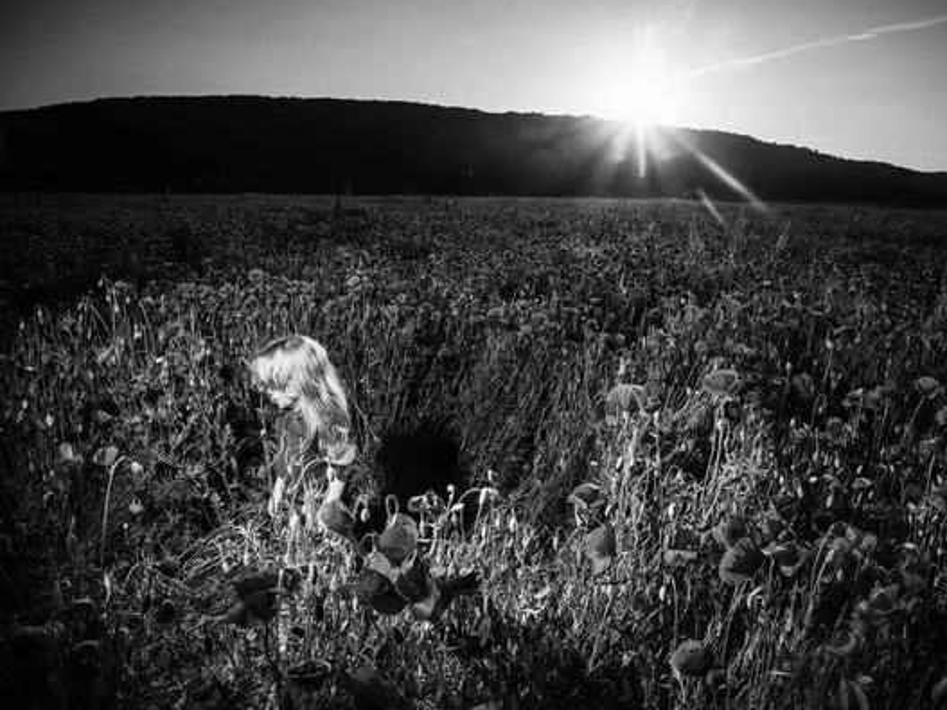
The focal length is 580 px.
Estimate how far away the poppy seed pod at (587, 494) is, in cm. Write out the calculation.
Endpoints: (568, 495), (601, 495)
True span ≈ 8.9 cm
Apparent span = 601 - 568 = 33 px
Distance from the camera = focal length × true span / apparent span = 580 × 8.9 / 33 = 156.4 cm
